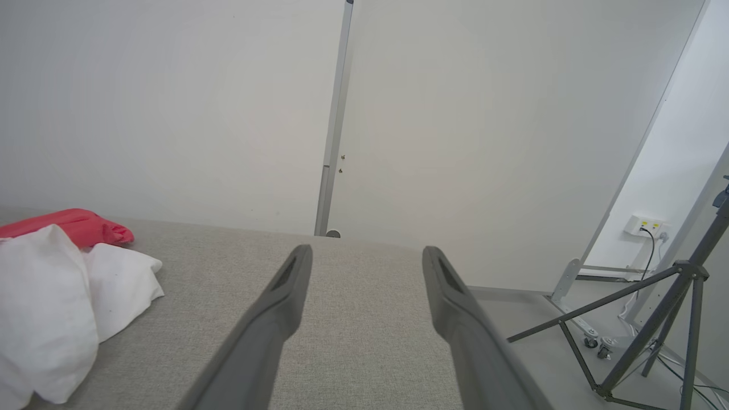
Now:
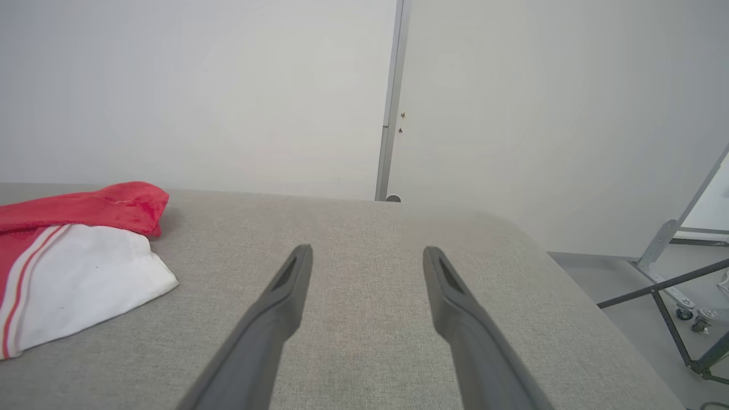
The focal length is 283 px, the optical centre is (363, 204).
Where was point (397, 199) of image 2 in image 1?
[337, 234]
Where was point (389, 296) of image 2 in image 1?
[307, 329]
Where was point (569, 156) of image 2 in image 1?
[486, 201]
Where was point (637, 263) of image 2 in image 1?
[550, 297]
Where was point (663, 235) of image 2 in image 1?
[569, 272]
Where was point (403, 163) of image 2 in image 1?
[342, 200]
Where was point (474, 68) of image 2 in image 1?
[405, 121]
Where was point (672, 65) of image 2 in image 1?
[565, 131]
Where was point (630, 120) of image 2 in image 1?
[533, 173]
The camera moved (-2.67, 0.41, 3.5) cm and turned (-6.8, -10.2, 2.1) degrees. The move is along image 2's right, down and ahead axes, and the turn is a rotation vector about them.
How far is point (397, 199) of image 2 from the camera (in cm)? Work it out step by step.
Match in image 1: (337, 234)
Lens distortion: small
Corrected for the turn = (337, 234) rotated by (6.8, 10.2, -2.1) degrees = (388, 200)
Disparity in x = 388 - 397 = -9 px, too small to triangulate
Depth by eye ≈ 83.1 cm
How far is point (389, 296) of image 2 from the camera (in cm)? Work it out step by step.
Match in image 1: (307, 329)
Lens distortion: small
Corrected for the turn = (307, 329) rotated by (6.8, 10.2, -2.1) degrees = (363, 290)
Disparity in x = 363 - 389 = -26 px
Pixels from centre = 363 - 363 = 0 px
Depth = (focal length × move right - pixels from centre × move ahead) / disparity = (283 × (-2.67) - 0 × 3.5) / (-26) = (-755.61 - 0) / (-26) = -755.61 / (-26) = 29.1 cm
